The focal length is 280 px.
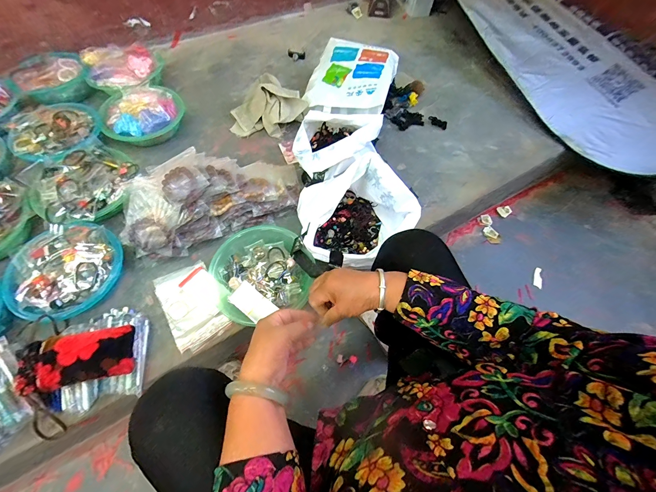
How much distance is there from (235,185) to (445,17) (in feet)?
4.678

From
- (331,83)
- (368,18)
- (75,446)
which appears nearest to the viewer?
(75,446)

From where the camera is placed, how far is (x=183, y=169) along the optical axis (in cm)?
67.0

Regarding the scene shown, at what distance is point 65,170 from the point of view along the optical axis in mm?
715

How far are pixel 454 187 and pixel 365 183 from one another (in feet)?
1.214

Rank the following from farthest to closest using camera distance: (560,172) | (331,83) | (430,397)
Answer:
(560,172)
(331,83)
(430,397)

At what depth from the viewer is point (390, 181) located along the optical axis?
0.653 metres

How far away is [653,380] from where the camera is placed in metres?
0.196

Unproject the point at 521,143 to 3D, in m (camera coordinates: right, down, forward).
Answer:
(0.685, -0.363, 1.008)

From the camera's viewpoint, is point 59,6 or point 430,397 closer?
point 430,397

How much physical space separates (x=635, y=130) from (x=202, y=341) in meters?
1.609

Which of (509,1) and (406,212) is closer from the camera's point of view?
(406,212)

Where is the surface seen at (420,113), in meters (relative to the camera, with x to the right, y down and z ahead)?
(0.340, -0.486, 1.043)

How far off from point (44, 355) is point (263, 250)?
0.442 metres

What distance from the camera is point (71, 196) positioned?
68.8 centimetres

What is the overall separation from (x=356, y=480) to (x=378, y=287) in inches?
8.09

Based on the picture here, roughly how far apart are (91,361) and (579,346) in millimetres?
736

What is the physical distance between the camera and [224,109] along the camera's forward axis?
40.34 inches

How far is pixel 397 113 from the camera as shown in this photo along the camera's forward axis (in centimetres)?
102.7

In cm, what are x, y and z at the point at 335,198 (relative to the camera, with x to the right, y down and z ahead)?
(1.7, -11.3, 67.7)

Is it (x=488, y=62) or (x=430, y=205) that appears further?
(x=488, y=62)

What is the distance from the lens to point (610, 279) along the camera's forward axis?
0.985 m

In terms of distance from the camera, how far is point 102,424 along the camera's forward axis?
0.698 metres
